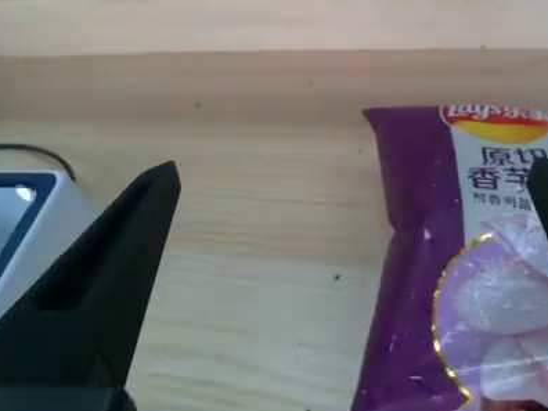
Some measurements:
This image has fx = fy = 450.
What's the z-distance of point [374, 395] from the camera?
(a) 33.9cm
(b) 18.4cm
b

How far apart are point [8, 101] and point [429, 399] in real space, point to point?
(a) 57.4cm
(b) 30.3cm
a

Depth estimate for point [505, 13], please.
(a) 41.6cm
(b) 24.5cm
a

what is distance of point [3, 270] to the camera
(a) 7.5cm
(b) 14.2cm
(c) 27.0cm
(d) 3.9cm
c

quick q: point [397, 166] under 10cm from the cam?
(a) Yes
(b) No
b

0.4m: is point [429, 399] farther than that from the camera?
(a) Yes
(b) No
b

